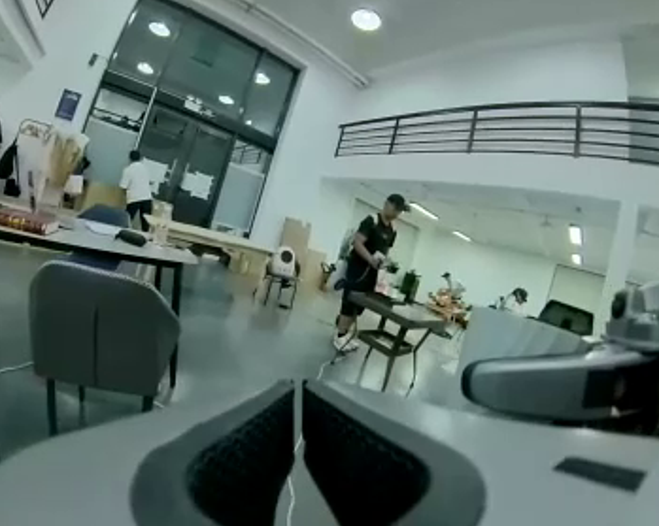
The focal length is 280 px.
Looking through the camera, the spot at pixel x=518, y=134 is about 345.1 cm away.
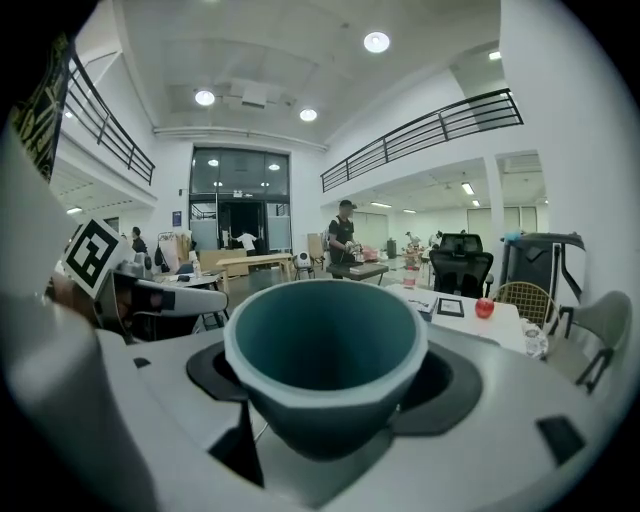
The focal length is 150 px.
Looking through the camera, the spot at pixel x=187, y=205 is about 355.6 cm away.
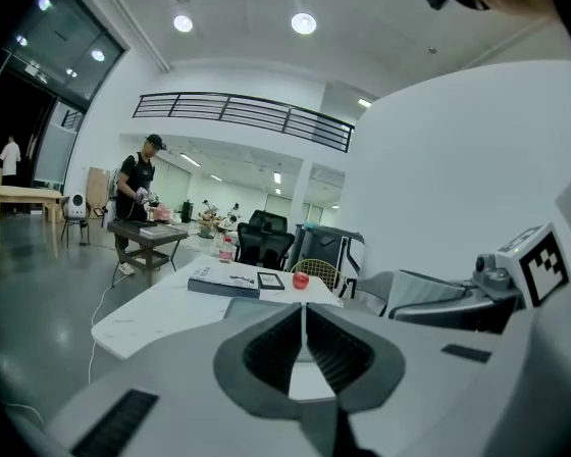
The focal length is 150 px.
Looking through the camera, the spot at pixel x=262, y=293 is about 58.3 cm away.
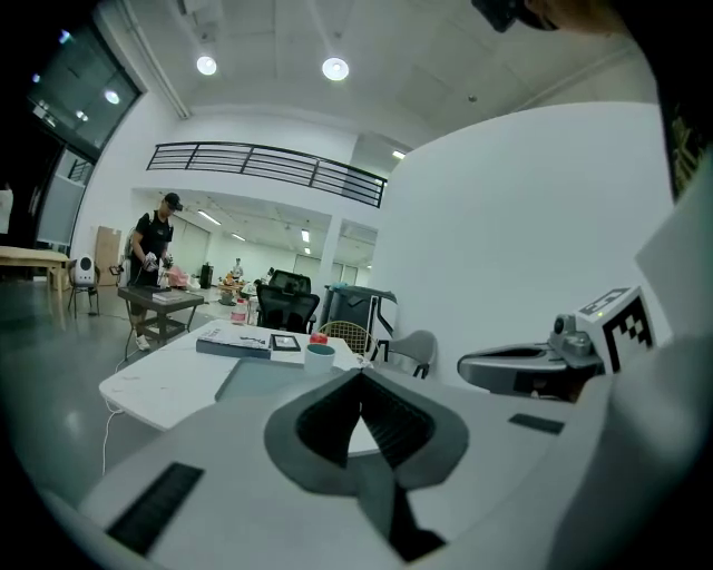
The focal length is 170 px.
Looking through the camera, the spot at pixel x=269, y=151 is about 281.3 cm away.
